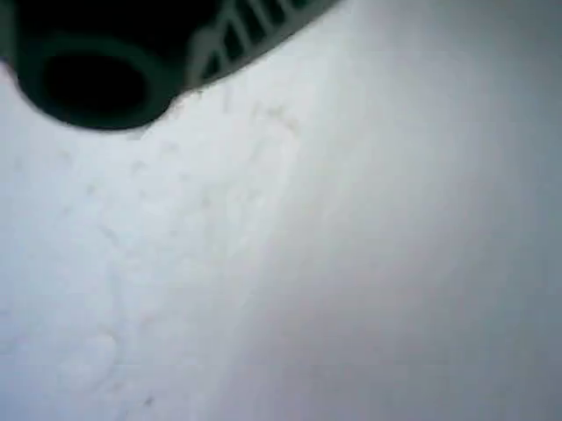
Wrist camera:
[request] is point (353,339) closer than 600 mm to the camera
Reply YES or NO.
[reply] YES.
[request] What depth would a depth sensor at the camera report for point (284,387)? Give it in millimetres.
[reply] 256 mm.
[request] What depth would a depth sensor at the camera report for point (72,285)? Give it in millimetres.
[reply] 242 mm.
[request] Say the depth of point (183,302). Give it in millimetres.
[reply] 250 mm.
